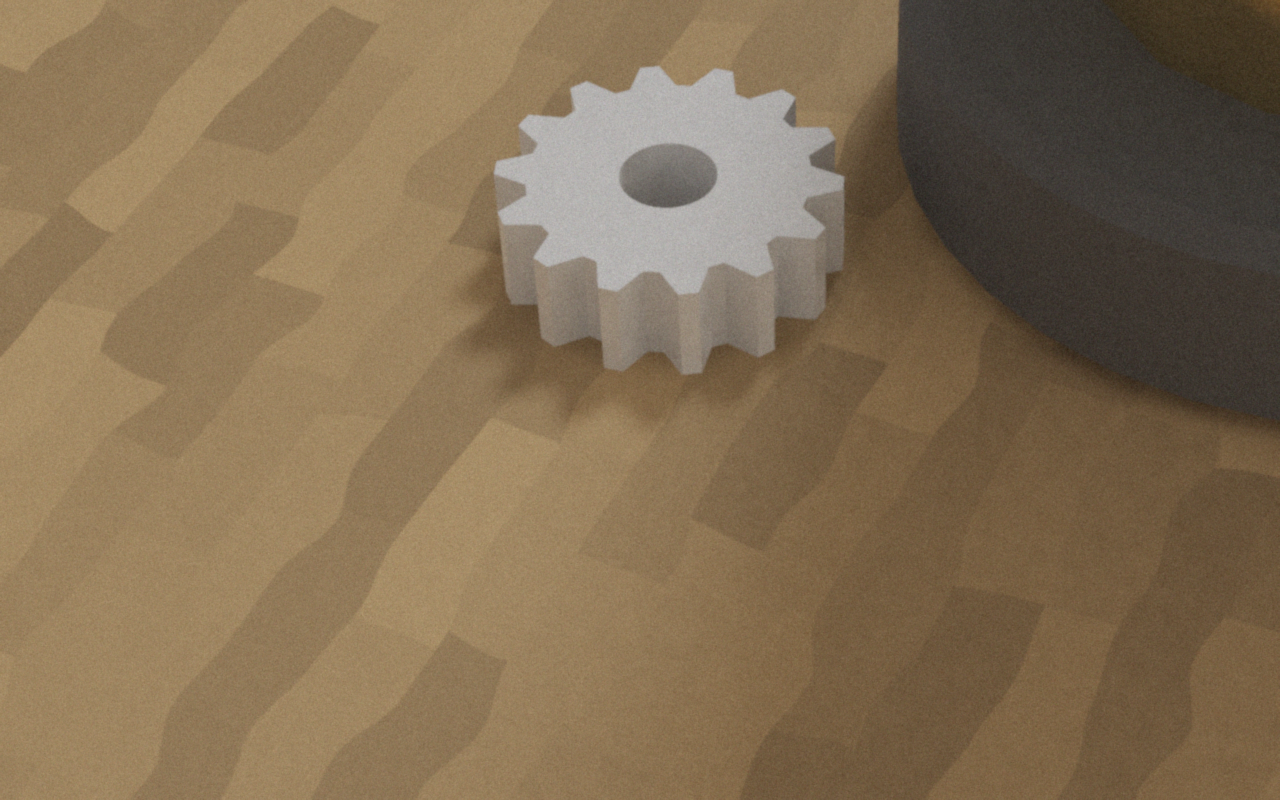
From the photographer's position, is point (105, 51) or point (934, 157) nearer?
point (934, 157)

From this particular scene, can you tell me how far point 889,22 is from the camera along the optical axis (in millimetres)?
470

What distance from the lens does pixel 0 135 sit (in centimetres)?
46.0

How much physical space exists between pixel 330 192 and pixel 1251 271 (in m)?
0.150

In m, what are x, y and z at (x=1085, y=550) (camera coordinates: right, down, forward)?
(0.062, 0.021, 0.385)

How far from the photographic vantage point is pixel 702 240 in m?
0.409

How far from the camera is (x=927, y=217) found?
0.429 metres

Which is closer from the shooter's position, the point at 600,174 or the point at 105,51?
the point at 600,174

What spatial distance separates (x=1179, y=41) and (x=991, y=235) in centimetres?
3.9

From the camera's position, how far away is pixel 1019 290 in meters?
0.409

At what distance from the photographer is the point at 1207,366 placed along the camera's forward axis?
393 mm

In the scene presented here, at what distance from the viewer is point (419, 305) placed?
1.397 feet

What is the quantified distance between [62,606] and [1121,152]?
6.33 inches

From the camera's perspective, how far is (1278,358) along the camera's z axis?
38.7 cm

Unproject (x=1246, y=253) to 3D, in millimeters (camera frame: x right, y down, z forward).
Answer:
(82, -20, 378)

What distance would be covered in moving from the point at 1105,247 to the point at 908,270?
44mm

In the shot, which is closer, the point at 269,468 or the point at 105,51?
the point at 269,468
